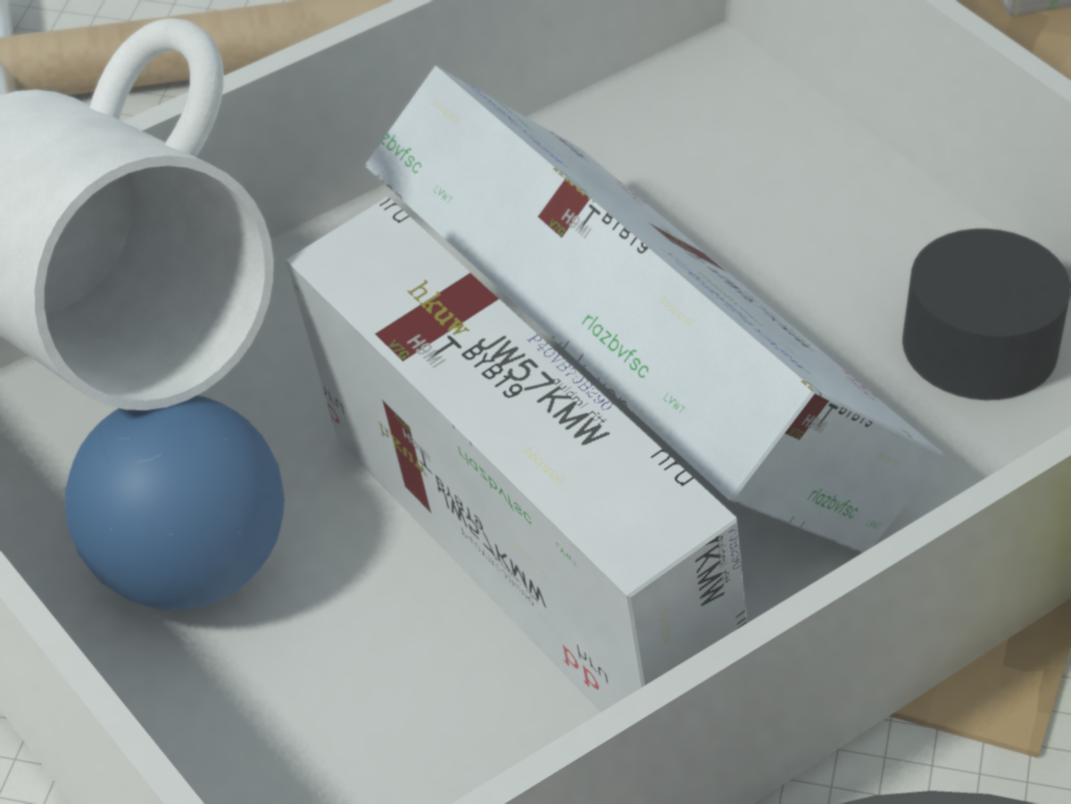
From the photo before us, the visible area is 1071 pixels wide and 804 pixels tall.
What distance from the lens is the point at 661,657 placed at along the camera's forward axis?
0.728m

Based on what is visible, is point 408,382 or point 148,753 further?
point 408,382

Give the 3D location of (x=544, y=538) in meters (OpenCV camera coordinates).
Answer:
(0.003, 0.038, 0.730)

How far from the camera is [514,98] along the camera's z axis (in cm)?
96.8

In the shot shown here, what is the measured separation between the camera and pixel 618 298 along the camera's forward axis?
2.587ft

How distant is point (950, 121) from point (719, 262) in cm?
9.8

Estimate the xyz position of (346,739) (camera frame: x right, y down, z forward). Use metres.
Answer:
(-0.056, 0.101, 0.773)

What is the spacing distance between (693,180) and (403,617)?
23.0cm

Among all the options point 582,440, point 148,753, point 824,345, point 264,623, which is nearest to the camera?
point 148,753

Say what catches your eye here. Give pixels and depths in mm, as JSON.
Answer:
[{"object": "box", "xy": [654, 317], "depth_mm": 780}, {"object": "cap", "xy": [985, 314], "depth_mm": 857}]

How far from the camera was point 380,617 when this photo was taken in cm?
80.6

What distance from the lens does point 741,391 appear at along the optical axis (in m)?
0.757

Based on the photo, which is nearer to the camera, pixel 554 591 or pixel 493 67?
pixel 554 591

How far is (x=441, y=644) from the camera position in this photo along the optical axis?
79.9cm

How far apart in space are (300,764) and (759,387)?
175 mm

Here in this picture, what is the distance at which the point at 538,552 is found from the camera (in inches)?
29.23

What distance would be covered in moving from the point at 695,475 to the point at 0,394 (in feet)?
0.776

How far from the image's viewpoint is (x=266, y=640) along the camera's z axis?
800mm
